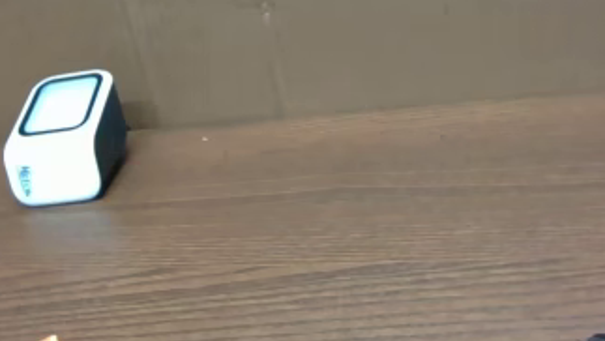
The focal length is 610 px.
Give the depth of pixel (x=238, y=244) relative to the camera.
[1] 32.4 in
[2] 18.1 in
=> 2
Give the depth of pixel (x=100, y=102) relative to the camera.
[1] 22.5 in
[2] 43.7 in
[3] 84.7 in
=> 1
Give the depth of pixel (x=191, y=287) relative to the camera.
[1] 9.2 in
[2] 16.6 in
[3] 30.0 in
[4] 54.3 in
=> 2
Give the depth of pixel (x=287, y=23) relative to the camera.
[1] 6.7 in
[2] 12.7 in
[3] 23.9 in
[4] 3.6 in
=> 3
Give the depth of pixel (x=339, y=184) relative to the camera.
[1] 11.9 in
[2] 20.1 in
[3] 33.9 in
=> 2
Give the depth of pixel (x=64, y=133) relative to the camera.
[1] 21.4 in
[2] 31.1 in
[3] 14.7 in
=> 1
